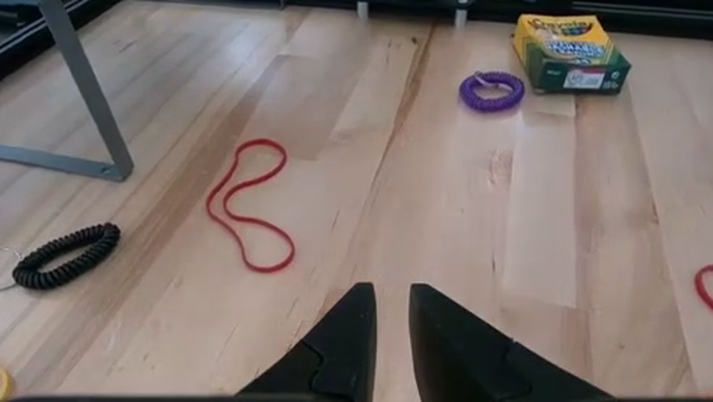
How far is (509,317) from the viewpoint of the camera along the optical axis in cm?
24.8

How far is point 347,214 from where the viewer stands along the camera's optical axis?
0.308 m

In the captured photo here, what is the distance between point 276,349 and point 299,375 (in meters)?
0.185

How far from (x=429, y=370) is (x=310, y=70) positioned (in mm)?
396

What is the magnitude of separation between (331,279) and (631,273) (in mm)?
172

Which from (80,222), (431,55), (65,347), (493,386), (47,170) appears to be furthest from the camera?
(431,55)

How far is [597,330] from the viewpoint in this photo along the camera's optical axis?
24.1 cm

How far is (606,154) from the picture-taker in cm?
34.5

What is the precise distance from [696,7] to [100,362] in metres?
0.600

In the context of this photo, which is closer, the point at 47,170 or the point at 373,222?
the point at 373,222

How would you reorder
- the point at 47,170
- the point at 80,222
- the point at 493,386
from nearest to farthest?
the point at 493,386 → the point at 80,222 → the point at 47,170

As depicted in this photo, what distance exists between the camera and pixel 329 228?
0.979 feet

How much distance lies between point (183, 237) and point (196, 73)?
0.216m

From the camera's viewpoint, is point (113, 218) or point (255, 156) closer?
point (113, 218)

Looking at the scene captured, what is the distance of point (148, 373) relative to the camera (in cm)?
22.9

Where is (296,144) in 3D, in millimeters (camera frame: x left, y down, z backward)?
(46, -43, -364)

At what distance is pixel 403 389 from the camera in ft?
0.723

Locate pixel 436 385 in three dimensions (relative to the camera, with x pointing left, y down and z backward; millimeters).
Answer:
(-14, 33, -82)

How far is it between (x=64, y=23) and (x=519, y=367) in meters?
0.304

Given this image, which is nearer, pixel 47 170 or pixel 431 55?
pixel 47 170

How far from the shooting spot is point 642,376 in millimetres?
222

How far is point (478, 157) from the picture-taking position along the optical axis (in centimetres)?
34.6

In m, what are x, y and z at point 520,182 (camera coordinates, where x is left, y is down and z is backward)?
(-0.113, -0.013, -0.326)
